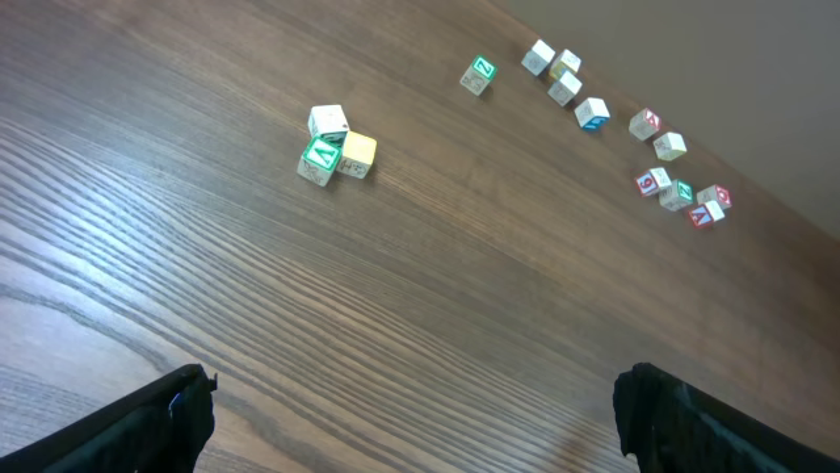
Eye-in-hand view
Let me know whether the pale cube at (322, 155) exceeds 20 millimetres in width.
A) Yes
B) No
A
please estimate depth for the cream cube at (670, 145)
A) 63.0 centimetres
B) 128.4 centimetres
A
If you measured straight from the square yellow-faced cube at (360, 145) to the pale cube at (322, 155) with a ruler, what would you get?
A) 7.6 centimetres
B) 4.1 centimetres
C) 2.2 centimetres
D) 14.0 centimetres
B
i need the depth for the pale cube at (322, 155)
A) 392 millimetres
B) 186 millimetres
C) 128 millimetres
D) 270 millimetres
A
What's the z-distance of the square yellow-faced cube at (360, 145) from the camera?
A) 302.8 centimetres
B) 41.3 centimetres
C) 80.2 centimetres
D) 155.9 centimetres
B
